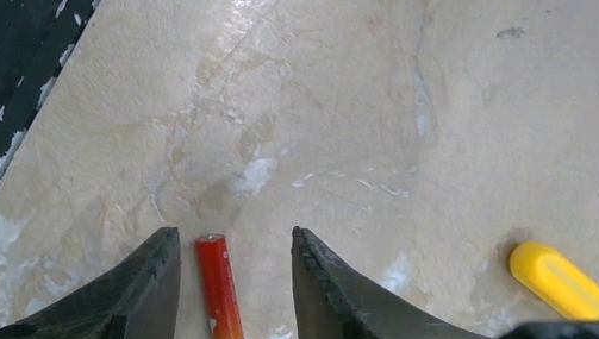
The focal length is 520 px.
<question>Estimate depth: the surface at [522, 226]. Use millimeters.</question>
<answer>It's about 221 millimeters away.</answer>
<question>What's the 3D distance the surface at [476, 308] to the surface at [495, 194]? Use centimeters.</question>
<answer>Close to 4.6 centimeters.</answer>
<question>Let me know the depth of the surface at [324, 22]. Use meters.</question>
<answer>About 0.186 meters from the camera.</answer>
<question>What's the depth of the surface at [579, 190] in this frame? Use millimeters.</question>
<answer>Somewhere near 230 millimeters.</answer>
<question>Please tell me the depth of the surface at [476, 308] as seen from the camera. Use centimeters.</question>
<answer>Around 21.5 centimeters.</answer>
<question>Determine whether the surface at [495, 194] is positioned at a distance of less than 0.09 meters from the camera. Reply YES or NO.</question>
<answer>NO.</answer>
